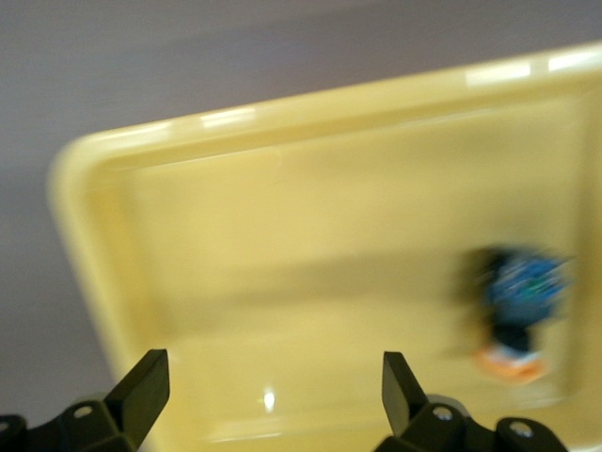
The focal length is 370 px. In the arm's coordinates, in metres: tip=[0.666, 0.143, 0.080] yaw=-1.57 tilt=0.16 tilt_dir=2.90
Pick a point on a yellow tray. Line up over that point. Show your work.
Yellow tray: at (283, 240)
Where the gripper would land: (290, 284)
Error right in the image ~ -0.003 m
Error up in the image ~ 0.031 m
Image right, in the arm's axes = (cos(yaw), sin(yaw)) = (cos(-1.57), sin(-1.57)) = (0.001, -1.000)
Image up, in the arm's axes = (-sin(yaw), cos(yaw)) = (1.000, 0.001)
Move = error right * image right + error up * image up = -0.003 * (0.001, -1.000) + 0.031 * (1.000, 0.001) = (0.031, 0.003) m
New position = tip + move = (0.666, 0.143) + (0.031, 0.003) = (0.697, 0.146) m
Length of the move = sqrt(0.031**2 + 0.003**2) = 0.031 m
Already lined up (within 0.02 m)? 0.031 >= 0.02, so no
